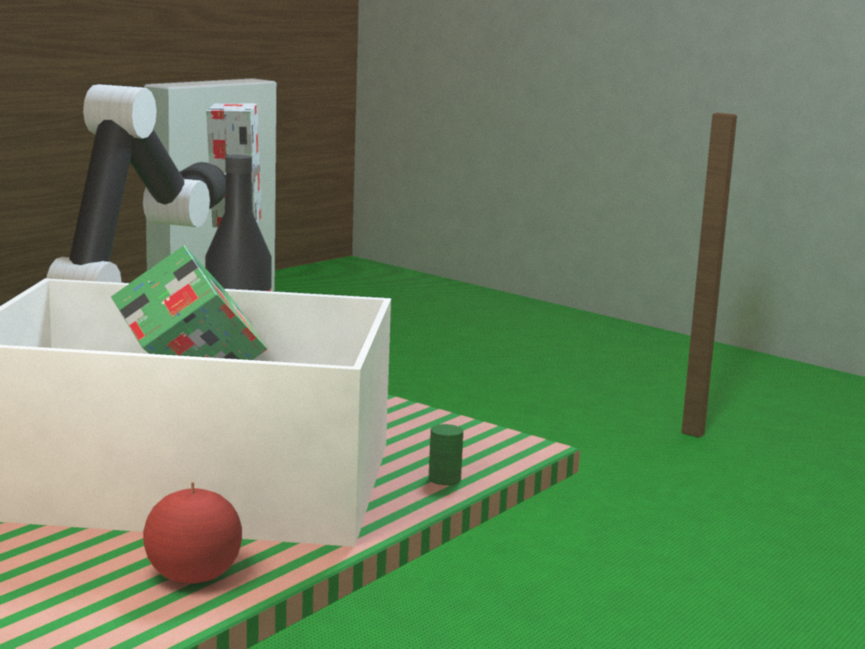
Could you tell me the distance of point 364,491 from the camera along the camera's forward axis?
123.9cm

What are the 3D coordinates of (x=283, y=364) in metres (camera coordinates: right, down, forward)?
(-0.132, 0.035, 1.147)

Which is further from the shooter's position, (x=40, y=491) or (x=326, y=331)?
(x=326, y=331)

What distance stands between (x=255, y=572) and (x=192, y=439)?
136 mm

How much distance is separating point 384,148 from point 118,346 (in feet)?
12.87

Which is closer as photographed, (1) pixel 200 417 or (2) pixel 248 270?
(1) pixel 200 417

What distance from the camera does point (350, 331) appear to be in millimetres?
1399

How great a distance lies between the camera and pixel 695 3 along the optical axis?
167.40 inches

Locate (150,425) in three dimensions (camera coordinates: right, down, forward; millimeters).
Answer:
(-255, 92, 1171)

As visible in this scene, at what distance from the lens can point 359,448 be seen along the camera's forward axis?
1173mm

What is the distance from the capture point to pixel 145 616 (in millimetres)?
1045

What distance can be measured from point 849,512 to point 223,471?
2202 mm

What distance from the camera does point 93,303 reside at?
4.634ft

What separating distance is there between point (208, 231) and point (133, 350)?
1657mm

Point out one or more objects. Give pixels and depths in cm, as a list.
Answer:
- box [186, 312]: 122.0 cm

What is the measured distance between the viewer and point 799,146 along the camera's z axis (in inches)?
161.45

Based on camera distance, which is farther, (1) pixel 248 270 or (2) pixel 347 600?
(2) pixel 347 600

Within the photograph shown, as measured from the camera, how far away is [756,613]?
2517 millimetres
